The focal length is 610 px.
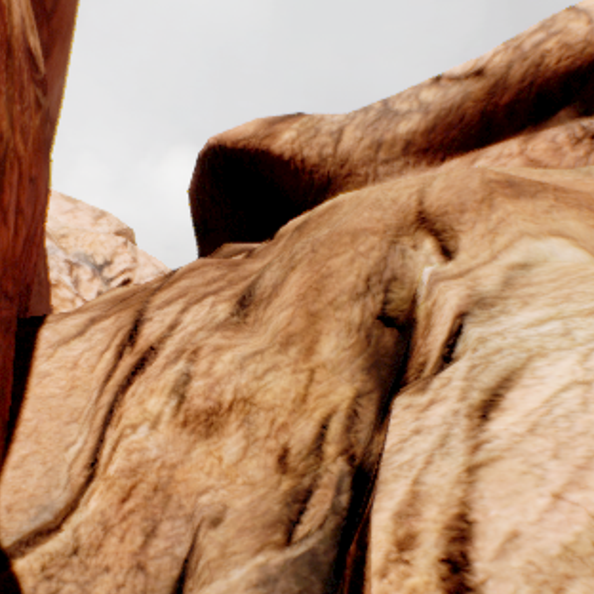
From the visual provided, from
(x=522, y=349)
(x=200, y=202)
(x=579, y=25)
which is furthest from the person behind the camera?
(x=200, y=202)

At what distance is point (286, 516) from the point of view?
4502 millimetres

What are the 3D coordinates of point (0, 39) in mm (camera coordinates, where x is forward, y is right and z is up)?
(4558, -2282, 1967)

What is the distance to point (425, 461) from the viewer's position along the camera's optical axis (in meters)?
3.10

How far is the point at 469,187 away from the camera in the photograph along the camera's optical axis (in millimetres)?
6092

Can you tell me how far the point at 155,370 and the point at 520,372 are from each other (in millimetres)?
3212

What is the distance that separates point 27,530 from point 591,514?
4261mm

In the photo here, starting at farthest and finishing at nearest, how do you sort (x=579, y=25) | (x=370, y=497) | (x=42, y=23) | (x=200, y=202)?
(x=200, y=202)
(x=579, y=25)
(x=42, y=23)
(x=370, y=497)

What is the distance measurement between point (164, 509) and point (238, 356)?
1.45 m

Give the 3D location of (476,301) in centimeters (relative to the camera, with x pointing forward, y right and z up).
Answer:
(458, 125, -6)

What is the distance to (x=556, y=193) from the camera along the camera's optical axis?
20.7 feet

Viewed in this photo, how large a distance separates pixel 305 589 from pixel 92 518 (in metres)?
1.95

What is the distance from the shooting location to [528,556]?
2.48 m

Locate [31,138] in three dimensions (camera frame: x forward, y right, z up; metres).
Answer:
(5.63, -2.54, 1.50)

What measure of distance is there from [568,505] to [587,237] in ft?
12.4

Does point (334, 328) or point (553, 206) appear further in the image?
point (553, 206)

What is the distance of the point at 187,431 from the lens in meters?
5.14

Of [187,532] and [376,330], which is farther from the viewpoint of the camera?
[376,330]

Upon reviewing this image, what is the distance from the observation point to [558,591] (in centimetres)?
235

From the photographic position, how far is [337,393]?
509cm

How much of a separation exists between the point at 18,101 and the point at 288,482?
3.93 metres

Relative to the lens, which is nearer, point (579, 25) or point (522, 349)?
point (522, 349)

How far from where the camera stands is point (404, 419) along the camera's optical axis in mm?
3517
